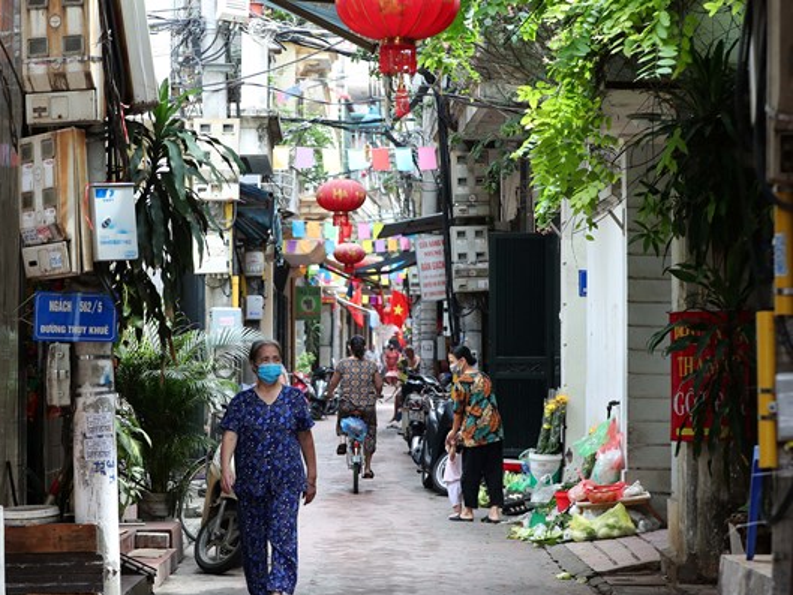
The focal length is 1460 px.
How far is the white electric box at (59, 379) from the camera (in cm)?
887.5
